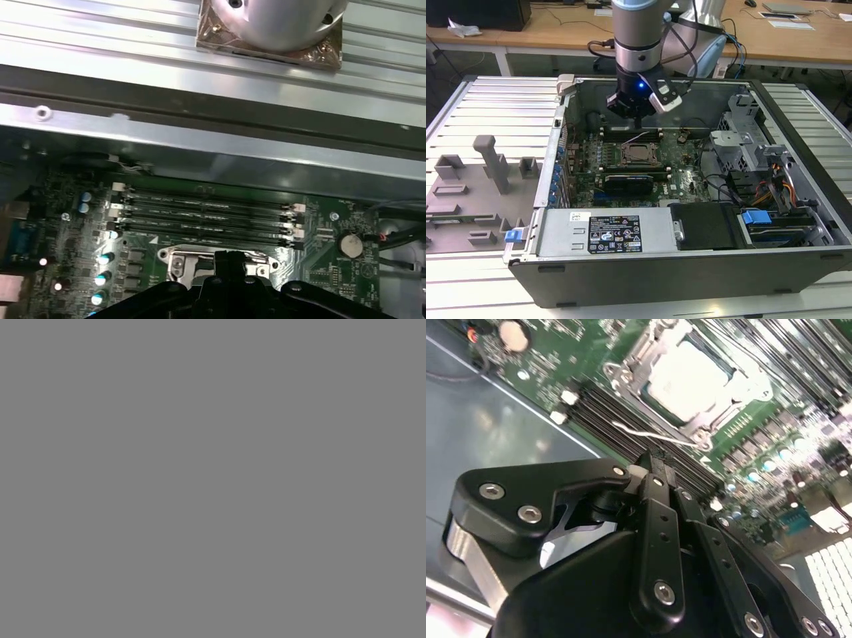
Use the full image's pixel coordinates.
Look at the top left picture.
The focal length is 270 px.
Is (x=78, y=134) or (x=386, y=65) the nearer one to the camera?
(x=78, y=134)

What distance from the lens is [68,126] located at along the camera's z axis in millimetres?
80

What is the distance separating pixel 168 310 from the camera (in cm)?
10.0

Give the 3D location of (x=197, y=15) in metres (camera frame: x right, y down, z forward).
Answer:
(-0.015, -0.162, 0.288)

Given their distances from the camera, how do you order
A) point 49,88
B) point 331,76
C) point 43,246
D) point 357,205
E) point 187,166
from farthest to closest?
1. point 331,76
2. point 357,205
3. point 43,246
4. point 187,166
5. point 49,88

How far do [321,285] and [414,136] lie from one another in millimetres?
179

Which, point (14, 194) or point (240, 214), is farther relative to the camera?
point (240, 214)

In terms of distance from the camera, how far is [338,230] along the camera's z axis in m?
0.235

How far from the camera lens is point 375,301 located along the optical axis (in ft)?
0.744

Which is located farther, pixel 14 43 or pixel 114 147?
pixel 14 43

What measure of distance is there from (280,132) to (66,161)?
0.174 metres

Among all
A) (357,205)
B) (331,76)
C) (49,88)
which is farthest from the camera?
(331,76)

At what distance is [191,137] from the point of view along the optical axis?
0.271 feet

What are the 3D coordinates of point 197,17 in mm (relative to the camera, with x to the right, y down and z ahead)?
(-15, -159, 287)

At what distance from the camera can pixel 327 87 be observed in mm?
287

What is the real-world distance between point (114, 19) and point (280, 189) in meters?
0.243

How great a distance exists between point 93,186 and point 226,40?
0.640 feet

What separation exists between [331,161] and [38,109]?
0.305 feet

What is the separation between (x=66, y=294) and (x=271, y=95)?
25.8 cm

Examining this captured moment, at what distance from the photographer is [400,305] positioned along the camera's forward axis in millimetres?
242

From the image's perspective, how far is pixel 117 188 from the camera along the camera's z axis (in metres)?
0.204

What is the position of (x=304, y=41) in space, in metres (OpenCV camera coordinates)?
(0.095, -0.124, 0.268)

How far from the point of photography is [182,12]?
0.287 metres
